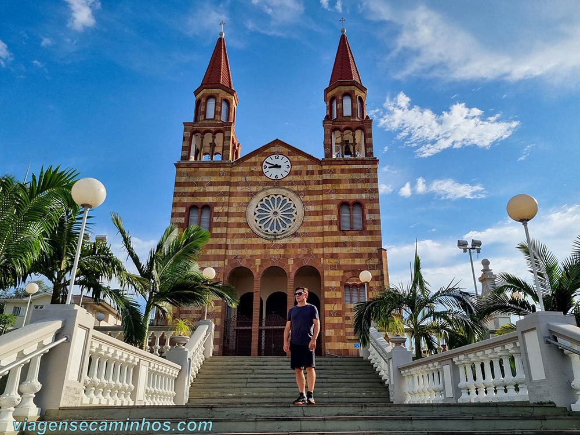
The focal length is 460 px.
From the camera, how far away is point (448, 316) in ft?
45.2

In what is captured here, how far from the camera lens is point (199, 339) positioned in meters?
14.9

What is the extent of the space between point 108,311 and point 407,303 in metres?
25.6

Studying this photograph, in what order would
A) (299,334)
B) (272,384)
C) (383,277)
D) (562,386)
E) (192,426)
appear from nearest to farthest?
1. (192,426)
2. (562,386)
3. (299,334)
4. (272,384)
5. (383,277)

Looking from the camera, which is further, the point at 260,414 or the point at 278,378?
the point at 278,378

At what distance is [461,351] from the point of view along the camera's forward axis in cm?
799

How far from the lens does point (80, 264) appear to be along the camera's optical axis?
1270 centimetres

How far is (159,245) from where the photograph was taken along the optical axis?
45.8 ft

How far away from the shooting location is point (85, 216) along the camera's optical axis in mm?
7379

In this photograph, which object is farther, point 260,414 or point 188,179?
point 188,179

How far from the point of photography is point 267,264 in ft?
76.9

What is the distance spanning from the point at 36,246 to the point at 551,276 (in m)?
13.3

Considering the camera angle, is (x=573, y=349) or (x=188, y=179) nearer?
(x=573, y=349)

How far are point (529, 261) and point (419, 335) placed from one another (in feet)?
12.8

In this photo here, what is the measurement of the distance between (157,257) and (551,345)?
34.4ft

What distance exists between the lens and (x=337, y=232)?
2380 cm

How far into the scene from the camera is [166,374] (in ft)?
34.4

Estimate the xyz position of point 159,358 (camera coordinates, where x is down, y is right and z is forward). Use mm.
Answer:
(2996, -2762, 9836)

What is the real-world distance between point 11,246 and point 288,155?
17.8m

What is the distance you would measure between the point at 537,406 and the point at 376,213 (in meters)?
18.6

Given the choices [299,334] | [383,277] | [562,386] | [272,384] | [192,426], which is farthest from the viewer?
[383,277]

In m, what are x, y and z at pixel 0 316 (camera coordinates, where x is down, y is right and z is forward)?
(6.84, -20.04, 32.06)

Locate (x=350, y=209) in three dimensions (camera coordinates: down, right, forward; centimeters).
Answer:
(-44, 320, 2448)
